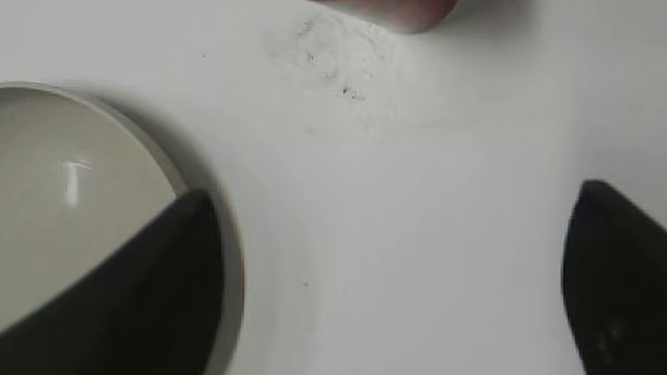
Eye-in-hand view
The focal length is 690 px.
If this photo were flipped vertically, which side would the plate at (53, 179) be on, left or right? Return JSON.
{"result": "left"}
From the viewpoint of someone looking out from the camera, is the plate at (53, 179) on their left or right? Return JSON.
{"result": "left"}
